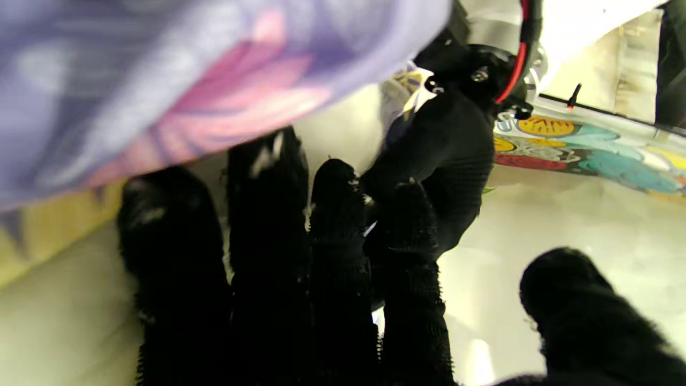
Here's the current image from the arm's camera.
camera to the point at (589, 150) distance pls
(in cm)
97.2 centimetres
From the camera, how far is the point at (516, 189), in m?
0.972 metres
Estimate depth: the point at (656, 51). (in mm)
2298 millimetres
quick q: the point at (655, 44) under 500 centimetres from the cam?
yes
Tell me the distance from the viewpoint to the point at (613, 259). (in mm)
742 millimetres
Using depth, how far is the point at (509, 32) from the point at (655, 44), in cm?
351.2 centimetres
